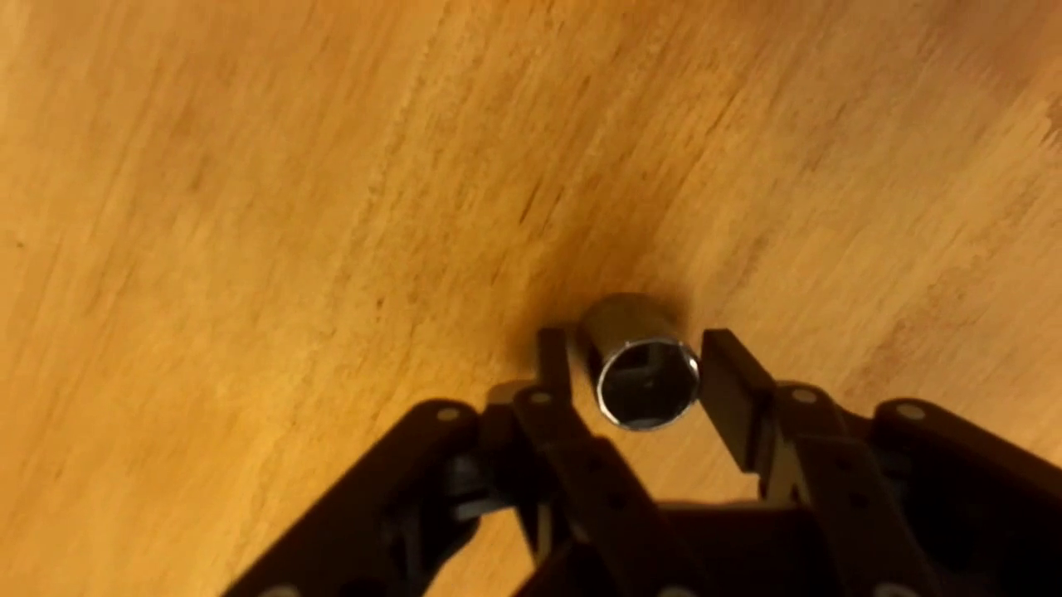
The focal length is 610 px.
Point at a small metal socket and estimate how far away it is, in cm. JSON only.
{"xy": [643, 370], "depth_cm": 15.8}
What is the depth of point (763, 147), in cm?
15.3
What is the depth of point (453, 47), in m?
0.14
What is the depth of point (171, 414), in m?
0.16
